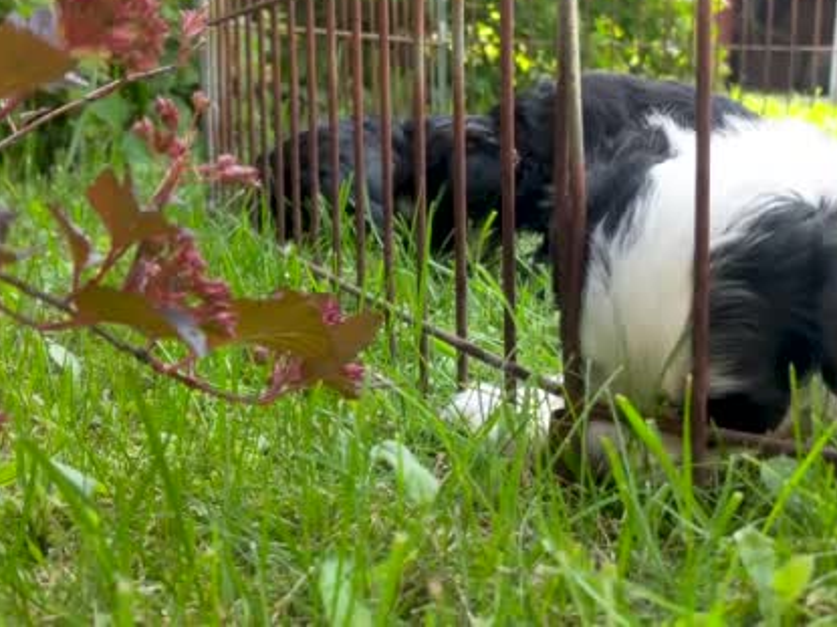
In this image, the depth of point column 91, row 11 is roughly 672 millimeters.
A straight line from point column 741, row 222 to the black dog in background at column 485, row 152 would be 840 millimeters long.
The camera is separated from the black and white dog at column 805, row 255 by 923 millimeters.
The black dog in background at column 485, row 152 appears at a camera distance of 1752 millimeters.
